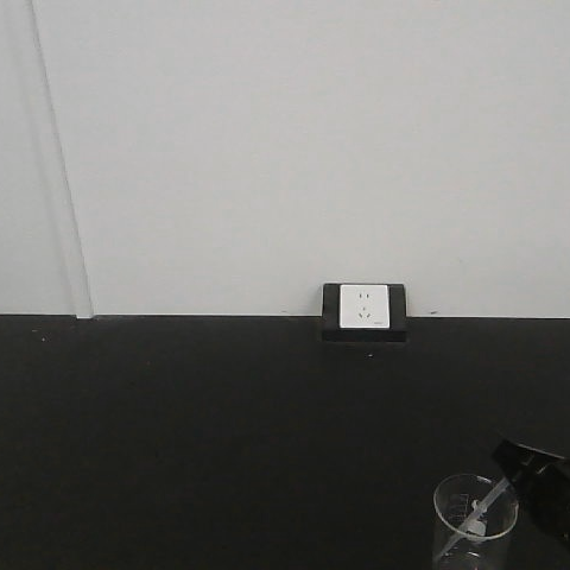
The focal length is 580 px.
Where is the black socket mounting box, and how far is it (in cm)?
(398, 331), 99.2 cm
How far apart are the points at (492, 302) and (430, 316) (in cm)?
11.4
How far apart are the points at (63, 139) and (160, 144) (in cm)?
15.7
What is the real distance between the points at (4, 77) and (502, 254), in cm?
85.8
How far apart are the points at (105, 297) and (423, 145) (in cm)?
63.6
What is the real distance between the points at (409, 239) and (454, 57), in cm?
29.9
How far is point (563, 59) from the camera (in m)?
0.897
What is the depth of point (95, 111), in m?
0.936
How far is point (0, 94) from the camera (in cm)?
92.0
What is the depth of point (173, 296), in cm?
106.7
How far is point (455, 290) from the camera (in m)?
1.053
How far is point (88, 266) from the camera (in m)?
1.047
